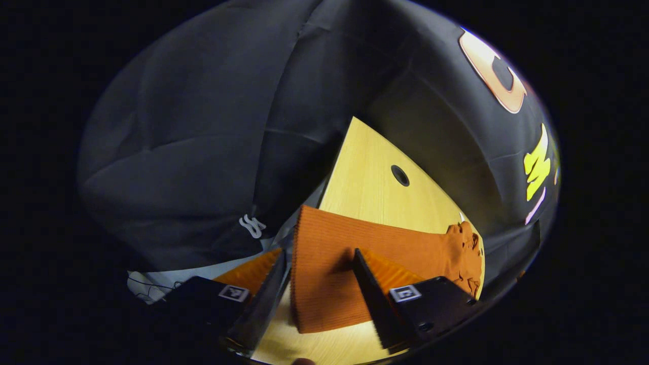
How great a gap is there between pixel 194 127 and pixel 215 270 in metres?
0.586

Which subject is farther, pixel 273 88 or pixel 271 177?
pixel 271 177

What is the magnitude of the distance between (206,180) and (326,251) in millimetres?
341

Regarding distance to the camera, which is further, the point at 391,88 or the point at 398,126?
the point at 398,126

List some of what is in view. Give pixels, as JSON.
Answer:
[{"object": "white cord", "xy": [252, 225]}]

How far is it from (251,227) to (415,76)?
0.683 meters

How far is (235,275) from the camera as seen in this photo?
0.076 meters

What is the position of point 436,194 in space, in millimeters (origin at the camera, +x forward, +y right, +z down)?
(352, 300, 26)

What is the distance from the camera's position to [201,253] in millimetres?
414

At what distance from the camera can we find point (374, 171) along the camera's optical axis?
0.774 ft

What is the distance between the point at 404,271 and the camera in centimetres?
8.5

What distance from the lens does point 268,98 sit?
0.791 feet

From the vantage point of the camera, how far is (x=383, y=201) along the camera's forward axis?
202 millimetres

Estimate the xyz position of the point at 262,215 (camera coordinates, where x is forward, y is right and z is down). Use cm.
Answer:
(55.5, -21.9, 12.3)

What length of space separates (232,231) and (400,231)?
0.537 m

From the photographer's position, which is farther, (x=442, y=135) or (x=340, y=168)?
(x=442, y=135)

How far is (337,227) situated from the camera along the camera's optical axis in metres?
0.133

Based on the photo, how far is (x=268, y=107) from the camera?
260mm
